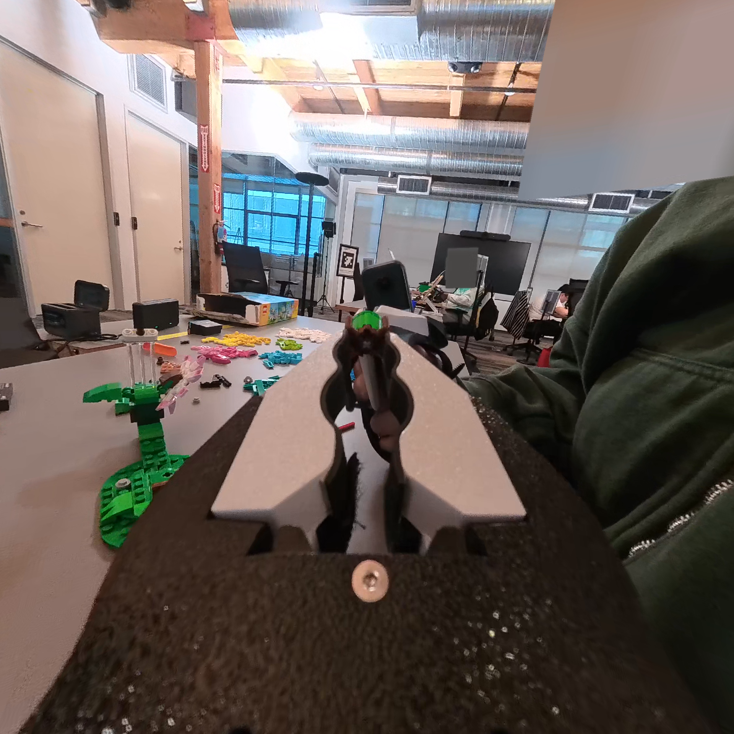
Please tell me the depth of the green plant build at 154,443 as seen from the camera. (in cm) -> 24.3
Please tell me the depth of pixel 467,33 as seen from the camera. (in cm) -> 220.7
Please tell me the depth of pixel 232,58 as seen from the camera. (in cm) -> 391.8
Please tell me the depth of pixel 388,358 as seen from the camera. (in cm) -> 12.6
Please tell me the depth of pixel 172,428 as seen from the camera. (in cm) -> 29.2
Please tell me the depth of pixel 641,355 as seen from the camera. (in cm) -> 20.5
